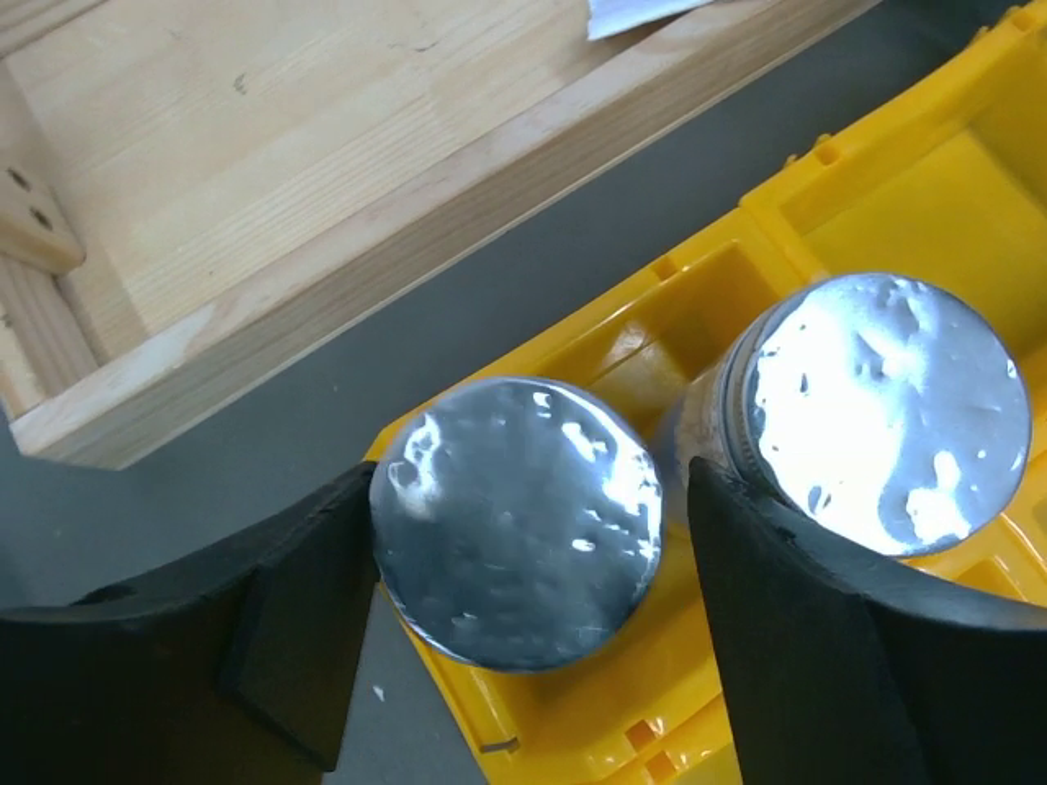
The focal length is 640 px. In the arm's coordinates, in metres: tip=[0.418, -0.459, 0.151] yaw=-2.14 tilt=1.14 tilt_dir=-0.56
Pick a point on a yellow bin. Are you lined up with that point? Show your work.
Yellow bin: pixel (928, 192)
Spot straight below the gripper: (535, 475)
Offset right in the image ~ 0.176 m
Offset up in the image ~ 0.145 m
Image right, in the arm's axes = (cos(yaw), sin(yaw)) = (cos(-2.14), sin(-2.14)) = (-0.539, -0.842)
Image up, in the arm's axes = (-sin(yaw), cos(yaw)) = (0.842, -0.539)
Move = offset right * image right + offset up * image up = 0.176 * (-0.539, -0.842) + 0.145 * (0.842, -0.539) = (0.027, -0.226) m
Goal = tip + move = (0.418, -0.459) + (0.027, -0.226) = (0.445, -0.685) m
Distance to move = sqrt(0.027**2 + (-0.226)**2) = 0.228 m
Lined up (within 0.02 m)? 0.228 >= 0.02, so no
